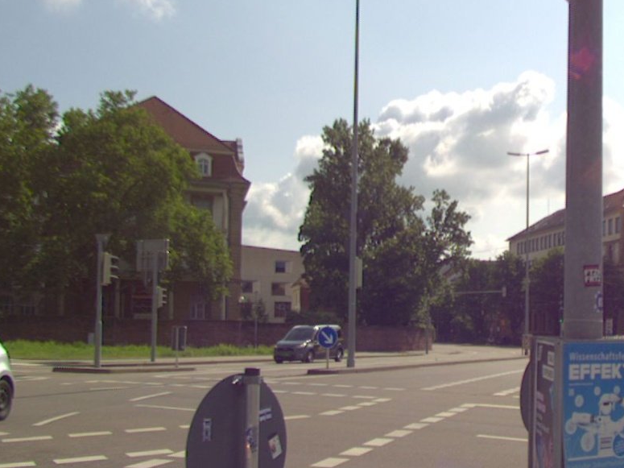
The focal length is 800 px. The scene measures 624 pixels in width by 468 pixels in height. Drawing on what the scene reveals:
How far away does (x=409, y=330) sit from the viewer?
77.1 m

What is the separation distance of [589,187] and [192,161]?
254 feet

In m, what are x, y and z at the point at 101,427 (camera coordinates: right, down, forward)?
(-2.92, 2.67, 11.82)

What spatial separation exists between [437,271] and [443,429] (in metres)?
66.5

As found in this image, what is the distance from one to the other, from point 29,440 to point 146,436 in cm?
137

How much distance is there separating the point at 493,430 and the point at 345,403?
14.4 feet

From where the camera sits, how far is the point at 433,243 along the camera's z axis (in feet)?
257

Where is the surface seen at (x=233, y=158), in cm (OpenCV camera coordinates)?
(-719, -703, 8084)

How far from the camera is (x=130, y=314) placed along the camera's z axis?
253 ft

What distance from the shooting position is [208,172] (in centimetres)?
7941

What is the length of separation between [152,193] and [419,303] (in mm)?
27394

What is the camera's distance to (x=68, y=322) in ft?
209

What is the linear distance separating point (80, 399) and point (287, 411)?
473 cm

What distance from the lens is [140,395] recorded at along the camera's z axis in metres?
16.7

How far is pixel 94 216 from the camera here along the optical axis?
58.7 meters

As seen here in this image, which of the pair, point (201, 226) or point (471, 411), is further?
point (201, 226)

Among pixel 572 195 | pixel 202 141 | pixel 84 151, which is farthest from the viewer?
pixel 202 141

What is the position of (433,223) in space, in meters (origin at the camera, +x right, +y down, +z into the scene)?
(12.01, -1.04, 78.50)

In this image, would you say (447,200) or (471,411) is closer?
(471,411)

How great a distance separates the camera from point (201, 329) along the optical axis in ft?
213

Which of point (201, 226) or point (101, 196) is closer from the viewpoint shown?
point (101, 196)

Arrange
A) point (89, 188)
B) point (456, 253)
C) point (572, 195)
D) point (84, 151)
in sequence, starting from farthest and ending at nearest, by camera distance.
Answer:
point (456, 253) → point (84, 151) → point (89, 188) → point (572, 195)

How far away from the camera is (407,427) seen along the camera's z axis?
1106cm
